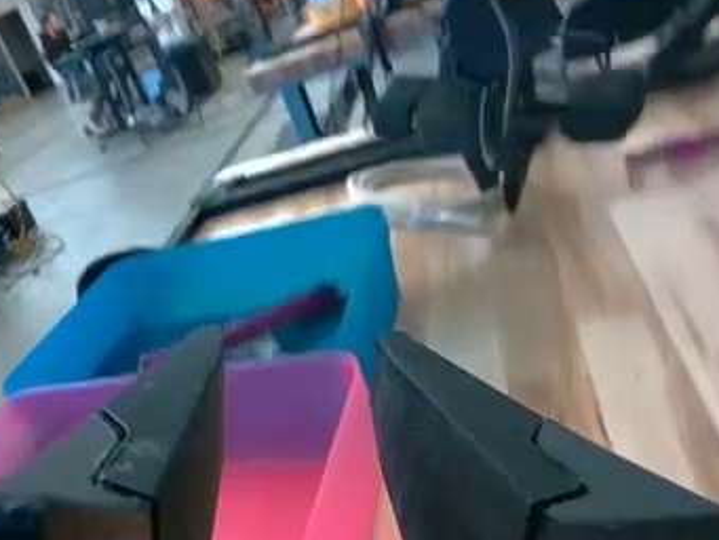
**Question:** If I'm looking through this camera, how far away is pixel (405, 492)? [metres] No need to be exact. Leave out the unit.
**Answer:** 0.09

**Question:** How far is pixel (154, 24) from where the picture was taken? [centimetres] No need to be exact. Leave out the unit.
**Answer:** 481

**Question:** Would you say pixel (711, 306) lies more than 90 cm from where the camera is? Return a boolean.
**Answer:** false

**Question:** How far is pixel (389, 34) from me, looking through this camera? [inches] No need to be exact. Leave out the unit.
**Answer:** 69

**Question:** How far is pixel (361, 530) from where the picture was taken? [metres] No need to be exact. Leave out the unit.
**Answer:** 0.32

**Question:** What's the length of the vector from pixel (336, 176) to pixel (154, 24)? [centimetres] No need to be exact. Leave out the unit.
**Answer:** 461

